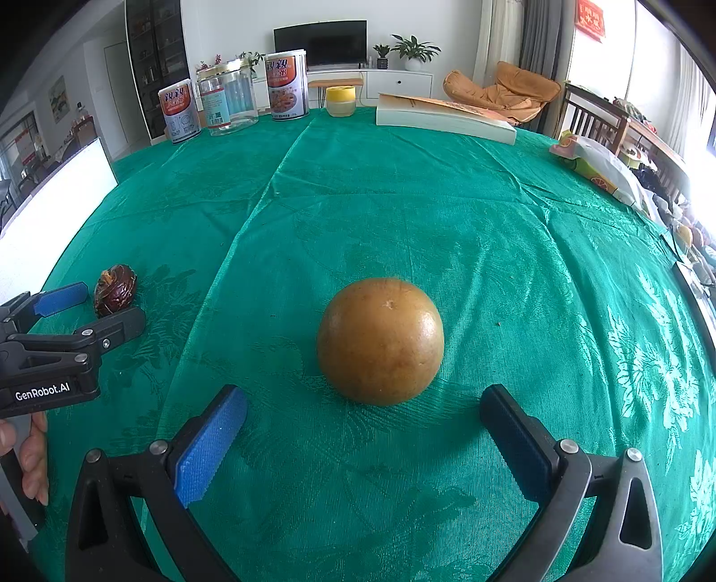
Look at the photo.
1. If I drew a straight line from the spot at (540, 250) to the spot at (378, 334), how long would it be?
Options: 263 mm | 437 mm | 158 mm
158 mm
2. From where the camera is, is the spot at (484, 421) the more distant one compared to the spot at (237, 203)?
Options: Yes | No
No
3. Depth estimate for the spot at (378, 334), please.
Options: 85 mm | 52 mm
85 mm
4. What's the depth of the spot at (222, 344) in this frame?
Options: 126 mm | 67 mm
126 mm
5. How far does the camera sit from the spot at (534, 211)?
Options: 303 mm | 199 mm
199 mm
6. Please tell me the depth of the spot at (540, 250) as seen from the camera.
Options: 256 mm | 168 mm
168 mm
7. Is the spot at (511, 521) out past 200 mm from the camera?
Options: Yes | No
No
